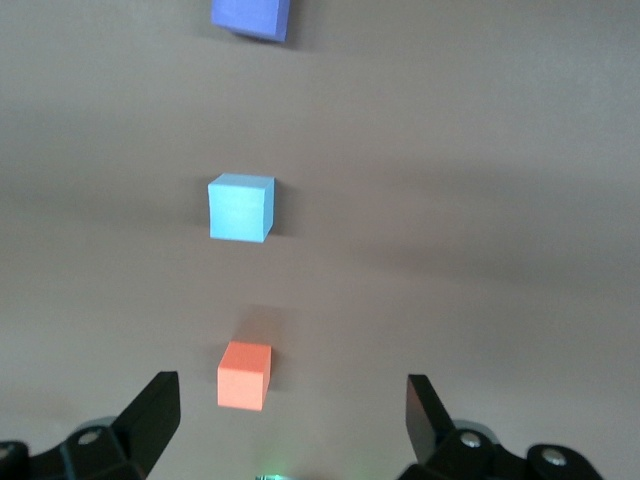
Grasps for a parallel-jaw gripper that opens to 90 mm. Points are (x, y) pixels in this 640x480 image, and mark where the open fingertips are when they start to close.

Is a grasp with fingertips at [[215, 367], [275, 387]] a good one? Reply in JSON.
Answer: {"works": true}

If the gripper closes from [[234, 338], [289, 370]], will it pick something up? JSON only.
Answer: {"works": false, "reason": "slips"}

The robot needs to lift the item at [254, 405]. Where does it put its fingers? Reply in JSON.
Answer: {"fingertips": [[213, 368], [277, 374]]}

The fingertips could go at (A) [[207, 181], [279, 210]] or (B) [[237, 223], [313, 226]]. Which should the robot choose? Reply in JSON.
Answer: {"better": "A", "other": "finger_hits_object"}

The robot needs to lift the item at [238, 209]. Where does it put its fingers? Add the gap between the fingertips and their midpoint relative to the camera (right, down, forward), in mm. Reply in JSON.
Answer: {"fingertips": [[207, 212], [282, 197]], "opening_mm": 90, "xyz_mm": [-89, -42, 443]}

